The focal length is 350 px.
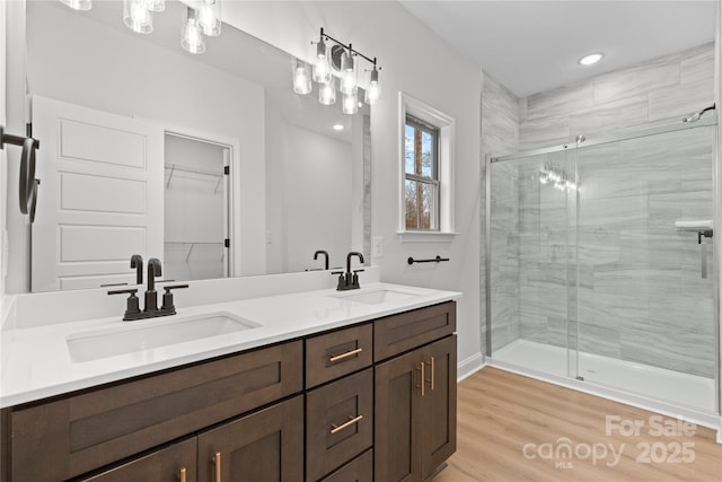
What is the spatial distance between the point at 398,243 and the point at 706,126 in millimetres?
2086

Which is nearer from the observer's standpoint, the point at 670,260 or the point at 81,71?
the point at 81,71

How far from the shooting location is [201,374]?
81 centimetres

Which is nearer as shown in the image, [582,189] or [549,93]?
[582,189]

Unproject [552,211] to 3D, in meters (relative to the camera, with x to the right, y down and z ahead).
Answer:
(1.69, -0.26, 3.12)

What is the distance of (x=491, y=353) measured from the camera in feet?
10.4

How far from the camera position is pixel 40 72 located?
3.46 ft

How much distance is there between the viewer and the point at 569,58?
2938 mm

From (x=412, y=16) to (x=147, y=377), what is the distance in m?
2.60

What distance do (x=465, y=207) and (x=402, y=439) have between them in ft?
6.49

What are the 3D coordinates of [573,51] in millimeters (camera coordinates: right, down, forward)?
(1708, -1522, 2832)

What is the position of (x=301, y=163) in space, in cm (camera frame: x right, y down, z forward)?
(-30, -39, 177)

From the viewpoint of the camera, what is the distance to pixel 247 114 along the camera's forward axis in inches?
60.2

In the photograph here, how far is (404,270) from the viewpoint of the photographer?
2.33 meters

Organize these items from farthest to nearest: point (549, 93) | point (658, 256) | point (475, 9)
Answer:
point (549, 93) → point (658, 256) → point (475, 9)

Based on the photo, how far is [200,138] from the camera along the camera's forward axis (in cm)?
138

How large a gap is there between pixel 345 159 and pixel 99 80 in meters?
1.13

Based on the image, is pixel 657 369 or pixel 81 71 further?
pixel 657 369

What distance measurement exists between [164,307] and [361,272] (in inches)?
42.4

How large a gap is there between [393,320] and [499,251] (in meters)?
2.26

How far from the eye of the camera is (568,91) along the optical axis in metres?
3.42

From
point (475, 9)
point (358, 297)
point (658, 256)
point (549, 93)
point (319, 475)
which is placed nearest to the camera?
point (319, 475)

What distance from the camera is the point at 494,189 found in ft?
10.4
